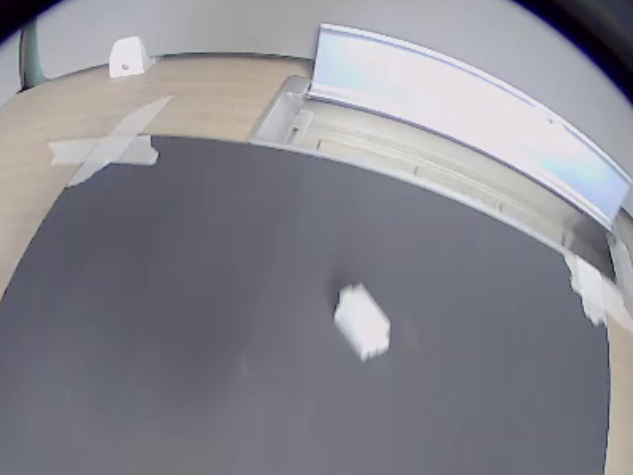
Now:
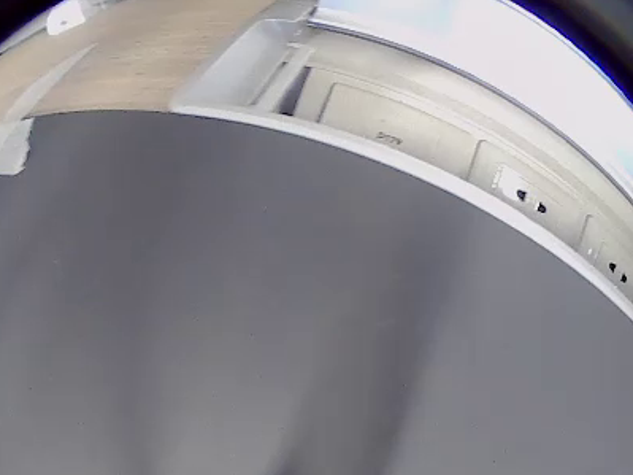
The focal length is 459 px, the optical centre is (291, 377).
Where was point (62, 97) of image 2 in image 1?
[165, 127]
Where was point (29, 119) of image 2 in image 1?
[145, 136]
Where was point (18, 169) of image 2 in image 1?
[152, 162]
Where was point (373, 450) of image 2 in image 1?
[374, 276]
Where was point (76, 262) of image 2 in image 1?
[212, 206]
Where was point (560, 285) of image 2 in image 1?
[460, 213]
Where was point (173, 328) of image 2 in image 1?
[273, 230]
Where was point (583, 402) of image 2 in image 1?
[487, 264]
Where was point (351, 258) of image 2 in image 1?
[350, 204]
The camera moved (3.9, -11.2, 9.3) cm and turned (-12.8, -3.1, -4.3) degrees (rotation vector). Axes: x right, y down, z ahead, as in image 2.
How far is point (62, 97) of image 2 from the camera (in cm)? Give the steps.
Same point in image 1: (165, 127)
Lens distortion: too large to triangulate
Depth: about 11.6 cm
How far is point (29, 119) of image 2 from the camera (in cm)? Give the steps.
Same point in image 1: (145, 136)
Lens distortion: too large to triangulate
Depth: about 11.5 cm
